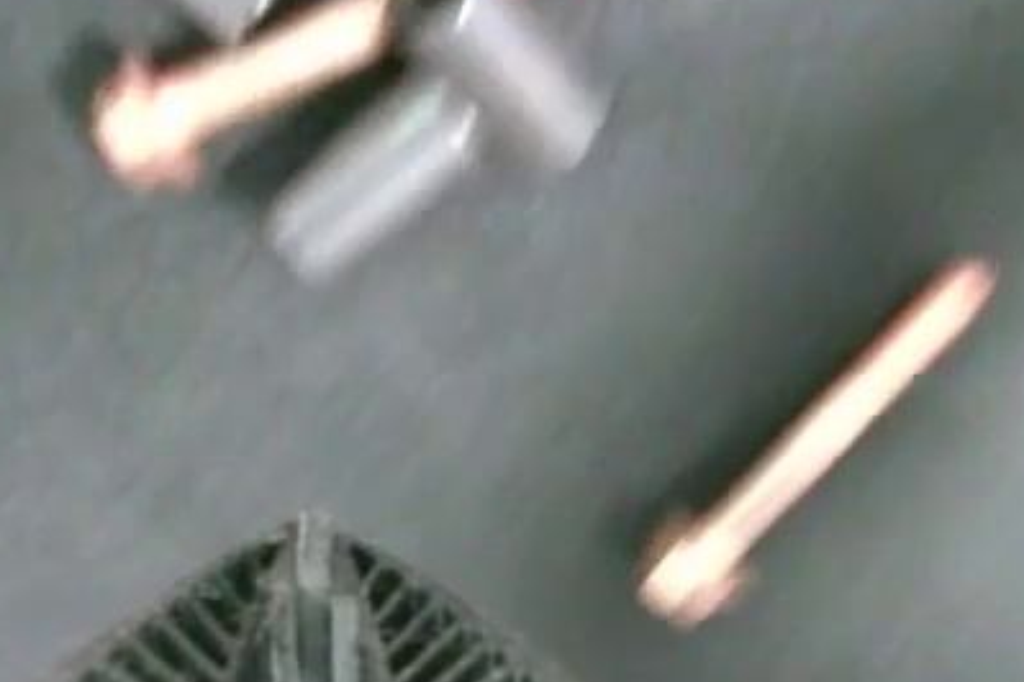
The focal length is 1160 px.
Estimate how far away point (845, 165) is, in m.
0.17
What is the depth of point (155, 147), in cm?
17.3
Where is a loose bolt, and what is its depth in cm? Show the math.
Position in the image: (819, 444)
Edges: (648, 609), (991, 266)
Span in the image = sqrt((991 - 648)**2 + (609 - 266)**2) = 485 px
True span ~ 8.1 cm
Depth = focal length * true span / span in the image = 1160 * 8.1 / 485 = 19.4 cm
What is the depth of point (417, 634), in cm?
10.8
